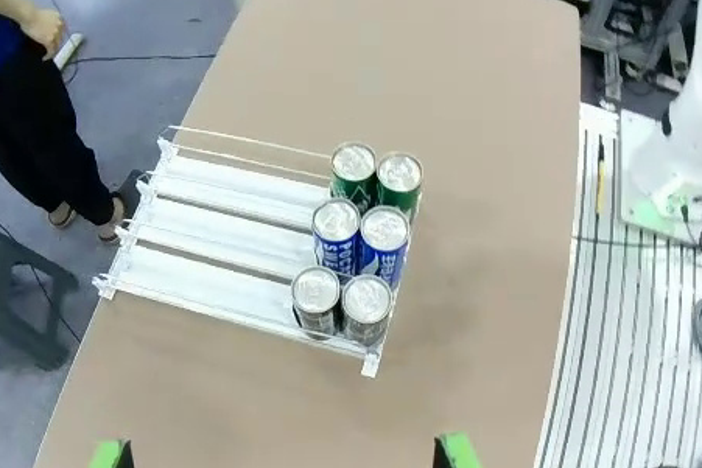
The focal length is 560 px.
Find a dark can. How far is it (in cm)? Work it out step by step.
Location: (368, 300)
Edge pixels: (343, 310), (389, 310)
Size in the image = 389 - 343 = 46 px
Real size ≈ 4.8 cm
Depth = focal length * real size / size in the image = 560 * 4.8 / 46 = 58.4 cm
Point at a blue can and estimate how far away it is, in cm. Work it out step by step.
Location: (385, 230)
Edge pixels: (362, 245), (407, 247)
Size in the image = sqrt((407 - 362)^2 + (247 - 245)^2) = 45 px
Real size ≈ 4.7 cm
Depth = focal length * real size / size in the image = 560 * 4.7 / 45 = 58.5 cm
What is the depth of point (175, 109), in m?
2.013
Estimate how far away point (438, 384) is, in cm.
65.4
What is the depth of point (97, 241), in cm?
181.6
